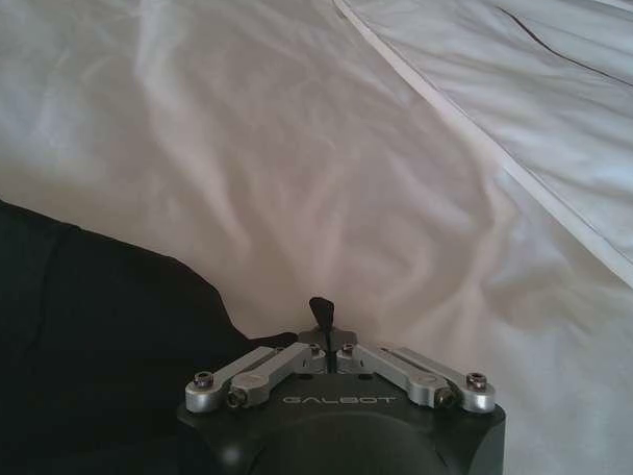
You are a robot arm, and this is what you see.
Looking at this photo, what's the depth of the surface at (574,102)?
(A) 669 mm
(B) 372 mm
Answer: B
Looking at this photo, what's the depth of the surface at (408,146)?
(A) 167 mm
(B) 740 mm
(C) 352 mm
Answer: C
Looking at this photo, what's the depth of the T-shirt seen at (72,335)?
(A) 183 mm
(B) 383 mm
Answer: A
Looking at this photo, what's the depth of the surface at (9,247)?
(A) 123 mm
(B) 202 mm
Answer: B
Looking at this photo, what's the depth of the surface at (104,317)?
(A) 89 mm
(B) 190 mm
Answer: B
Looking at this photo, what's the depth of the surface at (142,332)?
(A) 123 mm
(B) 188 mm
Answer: B
